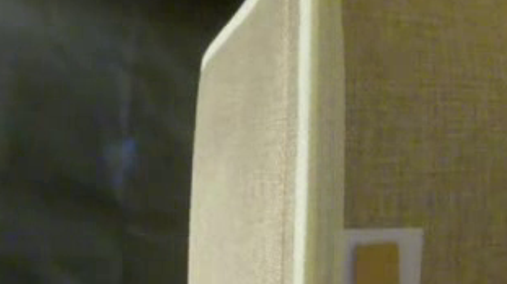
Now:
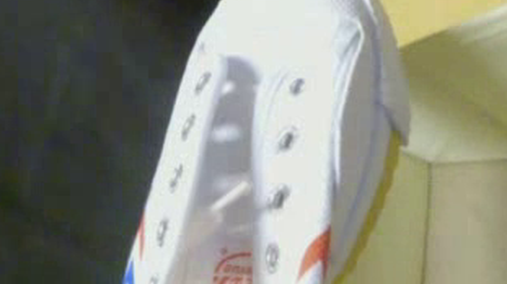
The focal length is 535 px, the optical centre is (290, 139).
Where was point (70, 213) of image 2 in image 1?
[162, 201]
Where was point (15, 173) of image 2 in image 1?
[108, 179]
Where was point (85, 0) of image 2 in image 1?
[125, 28]
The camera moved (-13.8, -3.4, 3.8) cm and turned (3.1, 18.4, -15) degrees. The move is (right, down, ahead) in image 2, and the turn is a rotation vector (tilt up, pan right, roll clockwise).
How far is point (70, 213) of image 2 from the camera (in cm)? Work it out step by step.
Same point in image 1: (162, 201)
Lens distortion: too large to triangulate
Depth by eye ~ 48.6 cm
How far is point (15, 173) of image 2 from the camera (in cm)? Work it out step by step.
Same point in image 1: (108, 179)
Lens distortion: too large to triangulate
Depth by eye ~ 45.9 cm
